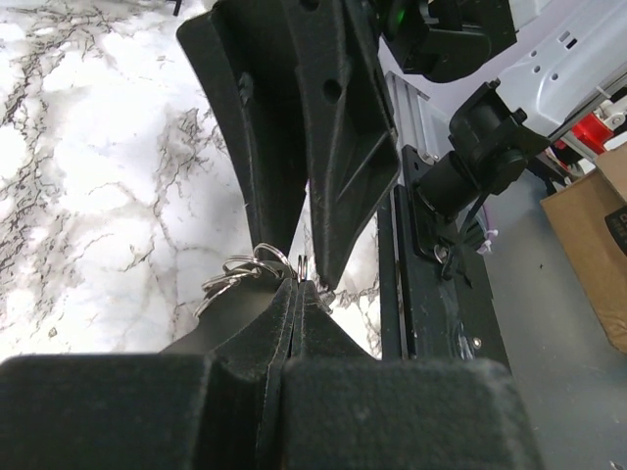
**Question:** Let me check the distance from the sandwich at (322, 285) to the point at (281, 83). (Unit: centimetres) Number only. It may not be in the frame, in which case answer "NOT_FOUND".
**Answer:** NOT_FOUND

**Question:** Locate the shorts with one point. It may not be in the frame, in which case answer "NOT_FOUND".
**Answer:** NOT_FOUND

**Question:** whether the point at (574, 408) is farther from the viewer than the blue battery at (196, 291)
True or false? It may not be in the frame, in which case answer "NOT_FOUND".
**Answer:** NOT_FOUND

